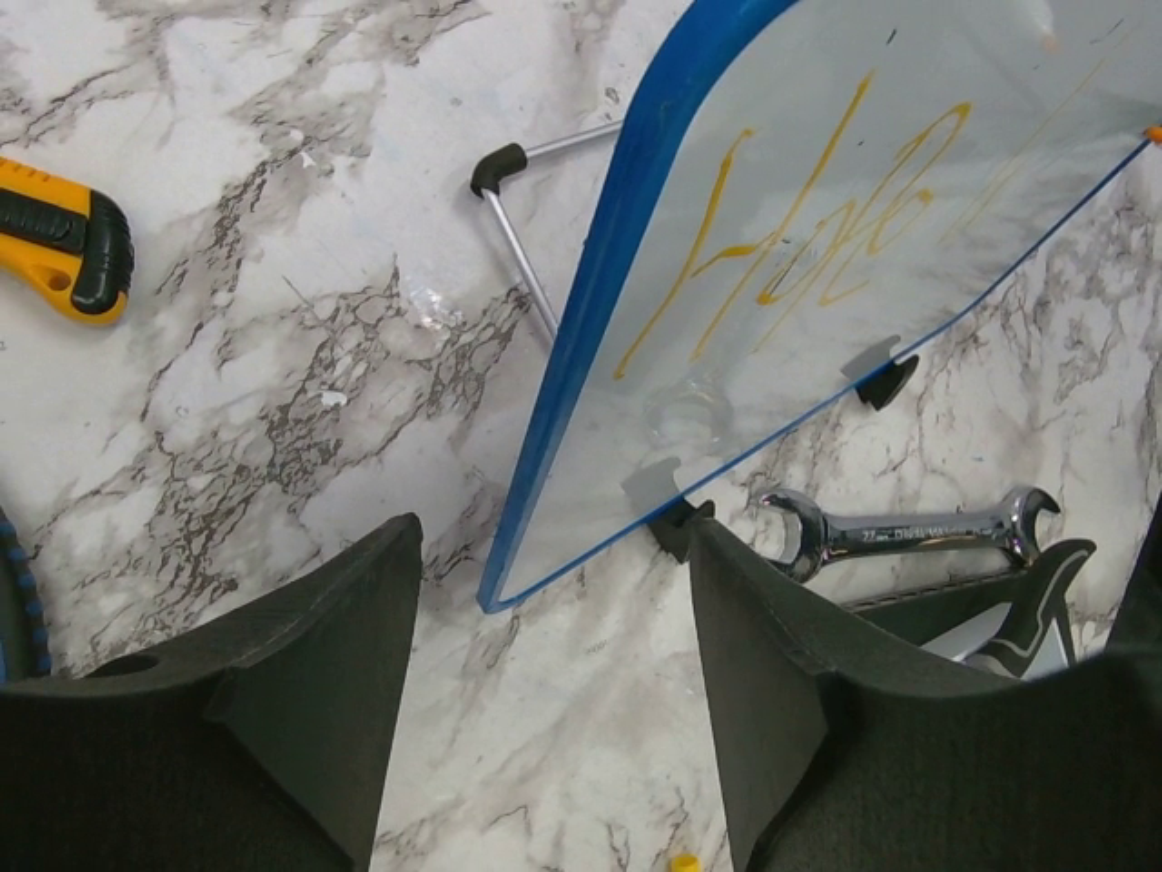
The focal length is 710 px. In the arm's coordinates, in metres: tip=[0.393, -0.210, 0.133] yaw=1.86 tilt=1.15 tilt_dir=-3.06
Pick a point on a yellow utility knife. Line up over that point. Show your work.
Yellow utility knife: pixel (66, 244)
Spot straight below the gripper: (499, 547)
Error right in the picture: about -0.114 m
Error up in the picture: about 0.085 m
Picture right, in the arm's axes = (cos(yaw), sin(yaw)) = (cos(1.86), sin(1.86)) = (-0.285, 0.958)
Picture up, in the arm's axes = (-sin(yaw), cos(yaw)) = (-0.958, -0.285)
Move = error right * picture right + error up * picture up = -0.114 * (-0.285, 0.958) + 0.085 * (-0.958, -0.285) = (-0.049, -0.133) m
Goal = tip + move = (0.393, -0.210) + (-0.049, -0.133) = (0.344, -0.343) m
Distance to move = sqrt((-0.049)^2 + (-0.133)^2) = 0.142 m
Lined up to begin with (within 0.02 m)? 0.142 >= 0.02, so no
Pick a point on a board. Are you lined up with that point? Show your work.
Board: pixel (837, 168)
Spot straight below the gripper: (499, 547)
Error right in the picture: about 0.024 m
Error up in the picture: about 0.056 m
Picture right, in the arm's axes = (cos(yaw), sin(yaw)) = (cos(1.86), sin(1.86)) = (-0.285, 0.958)
Picture up, in the arm's axes = (-sin(yaw), cos(yaw)) = (-0.958, -0.285)
Move = error right * picture right + error up * picture up = 0.024 * (-0.285, 0.958) + 0.056 * (-0.958, -0.285) = (-0.060, 0.007) m
Goal = tip + move = (0.393, -0.210) + (-0.060, 0.007) = (0.333, -0.203) m
Distance to move = sqrt((-0.060)^2 + 0.007^2) = 0.060 m
Lined up (within 0.02 m)? 0.060 >= 0.02, so no
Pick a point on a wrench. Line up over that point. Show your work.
Wrench: pixel (828, 536)
Spot straight below the gripper: (499, 547)
Error right in the picture: about 0.179 m
Error up in the picture: about 0.017 m
Picture right, in the arm's axes = (cos(yaw), sin(yaw)) = (cos(1.86), sin(1.86)) = (-0.285, 0.958)
Picture up, in the arm's axes = (-sin(yaw), cos(yaw)) = (-0.958, -0.285)
Move = error right * picture right + error up * picture up = 0.179 * (-0.285, 0.958) + 0.017 * (-0.958, -0.285) = (-0.067, 0.167) m
Goal = tip + move = (0.393, -0.210) + (-0.067, 0.167) = (0.326, -0.043) m
Distance to move = sqrt((-0.067)^2 + 0.167^2) = 0.180 m
Lined up to begin with (within 0.02 m)? 0.180 >= 0.02, so no
